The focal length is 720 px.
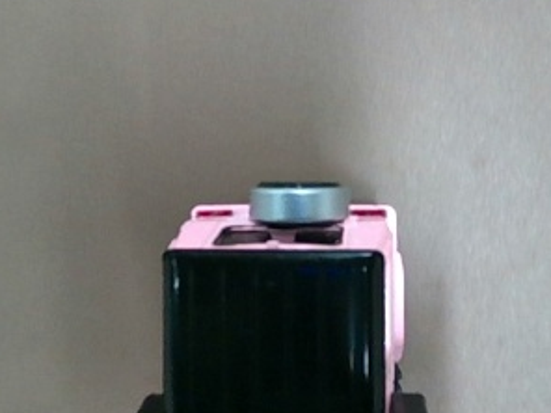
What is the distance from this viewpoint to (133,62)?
180 mm

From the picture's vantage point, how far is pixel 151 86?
180 mm

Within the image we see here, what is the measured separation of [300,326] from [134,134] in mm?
72

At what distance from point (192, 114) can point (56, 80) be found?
0.035 m

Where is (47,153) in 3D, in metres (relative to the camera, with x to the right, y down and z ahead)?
(-0.057, -0.014, 0.184)

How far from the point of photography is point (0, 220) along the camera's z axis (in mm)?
186

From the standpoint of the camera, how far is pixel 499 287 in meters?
0.177

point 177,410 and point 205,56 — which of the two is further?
point 205,56

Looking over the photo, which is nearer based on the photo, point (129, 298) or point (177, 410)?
point (177, 410)

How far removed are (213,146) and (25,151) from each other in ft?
0.155

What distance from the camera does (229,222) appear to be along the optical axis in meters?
0.153

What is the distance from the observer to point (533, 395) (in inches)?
7.01

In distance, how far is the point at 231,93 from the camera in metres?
0.179

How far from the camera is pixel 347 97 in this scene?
17.6 cm

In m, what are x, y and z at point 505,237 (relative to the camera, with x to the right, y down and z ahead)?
(0.057, 0.008, 0.175)

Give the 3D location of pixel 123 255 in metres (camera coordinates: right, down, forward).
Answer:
(-0.038, 0.012, 0.184)

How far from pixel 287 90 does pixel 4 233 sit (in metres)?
0.080

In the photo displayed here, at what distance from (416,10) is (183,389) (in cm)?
10.3

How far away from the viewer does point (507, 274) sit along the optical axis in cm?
17.6

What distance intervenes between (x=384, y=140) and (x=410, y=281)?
36 mm
